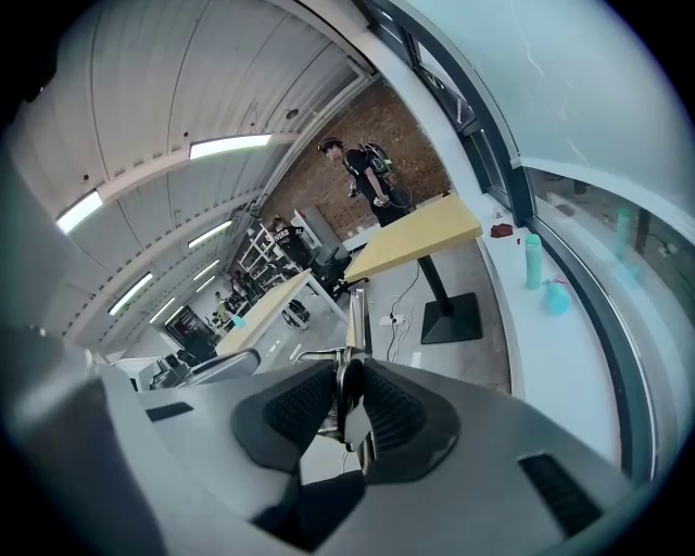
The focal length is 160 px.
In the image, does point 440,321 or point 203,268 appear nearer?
point 440,321

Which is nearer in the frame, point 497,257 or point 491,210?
point 497,257

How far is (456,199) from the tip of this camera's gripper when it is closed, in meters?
1.00

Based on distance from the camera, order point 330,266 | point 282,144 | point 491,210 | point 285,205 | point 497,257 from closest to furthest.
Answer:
point 497,257, point 491,210, point 330,266, point 282,144, point 285,205

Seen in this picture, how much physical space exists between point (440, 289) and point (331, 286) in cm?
131.7

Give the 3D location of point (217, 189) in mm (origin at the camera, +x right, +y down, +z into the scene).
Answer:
(-2670, -1804, 2568)

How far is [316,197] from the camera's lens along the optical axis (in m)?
3.51

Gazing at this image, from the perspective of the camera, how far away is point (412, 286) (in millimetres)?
1642

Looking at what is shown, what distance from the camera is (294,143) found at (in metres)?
2.44

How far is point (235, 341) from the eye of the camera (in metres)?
1.06

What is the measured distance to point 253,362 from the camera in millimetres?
165

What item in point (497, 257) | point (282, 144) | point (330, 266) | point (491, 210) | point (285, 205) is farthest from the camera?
point (285, 205)

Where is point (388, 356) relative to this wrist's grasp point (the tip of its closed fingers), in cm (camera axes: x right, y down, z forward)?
(29.5, 52.7, 101.8)

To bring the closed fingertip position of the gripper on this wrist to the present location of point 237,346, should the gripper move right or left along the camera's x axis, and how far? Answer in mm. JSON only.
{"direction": "left", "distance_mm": 736}

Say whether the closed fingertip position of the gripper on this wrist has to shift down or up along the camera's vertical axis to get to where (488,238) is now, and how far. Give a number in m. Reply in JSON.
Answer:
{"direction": "up", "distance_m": 0.308}

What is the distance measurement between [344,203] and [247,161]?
7.192 feet

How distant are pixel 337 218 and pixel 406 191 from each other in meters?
1.64

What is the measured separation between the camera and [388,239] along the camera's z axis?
90.1 cm

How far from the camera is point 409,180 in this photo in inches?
101.68

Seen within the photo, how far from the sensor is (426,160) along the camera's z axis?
2.25 metres

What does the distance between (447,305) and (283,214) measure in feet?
14.68

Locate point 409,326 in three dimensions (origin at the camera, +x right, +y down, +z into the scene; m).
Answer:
(0.487, 0.387, 1.243)

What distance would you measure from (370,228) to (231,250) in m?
5.20

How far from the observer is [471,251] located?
145.7 cm

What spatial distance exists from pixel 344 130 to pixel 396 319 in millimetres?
3272

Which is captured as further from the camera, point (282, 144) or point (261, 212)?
point (261, 212)

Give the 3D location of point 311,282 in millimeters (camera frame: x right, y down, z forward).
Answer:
(-346, 44, 1470)
